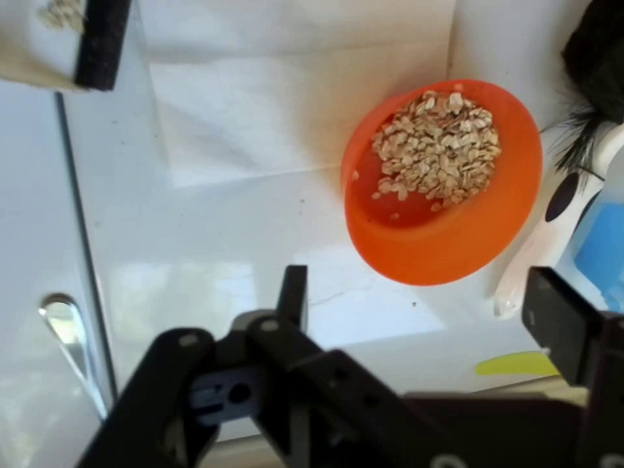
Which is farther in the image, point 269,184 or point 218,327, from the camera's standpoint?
point 218,327

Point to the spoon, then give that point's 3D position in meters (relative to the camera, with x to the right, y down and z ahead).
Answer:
[69, 331], at (-0.148, 0.060, 0.297)

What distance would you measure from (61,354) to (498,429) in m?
0.29

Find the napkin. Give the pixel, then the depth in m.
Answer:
(246, 123), 0.272 m

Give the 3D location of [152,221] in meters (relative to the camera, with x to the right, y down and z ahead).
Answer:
(-0.093, -0.007, 0.281)

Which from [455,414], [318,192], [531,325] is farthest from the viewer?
[318,192]

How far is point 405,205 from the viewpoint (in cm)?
31.8

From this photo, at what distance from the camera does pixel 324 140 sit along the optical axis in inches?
11.30

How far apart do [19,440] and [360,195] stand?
0.28 meters

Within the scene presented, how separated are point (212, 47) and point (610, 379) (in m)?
0.23

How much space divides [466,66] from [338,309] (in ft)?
0.60

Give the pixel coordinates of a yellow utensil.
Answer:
(517,364)

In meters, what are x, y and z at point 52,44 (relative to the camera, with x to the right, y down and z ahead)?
(-0.122, -0.089, 0.229)

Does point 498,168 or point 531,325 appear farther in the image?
point 498,168

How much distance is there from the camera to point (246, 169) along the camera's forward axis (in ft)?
0.93

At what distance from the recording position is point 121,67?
0.804ft

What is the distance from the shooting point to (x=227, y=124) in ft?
0.88

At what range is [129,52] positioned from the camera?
24.3 cm

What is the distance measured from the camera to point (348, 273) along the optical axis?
0.33 metres

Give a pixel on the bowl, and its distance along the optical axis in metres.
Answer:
(465, 234), 0.315 metres

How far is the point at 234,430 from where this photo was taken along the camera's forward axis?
36.5 centimetres
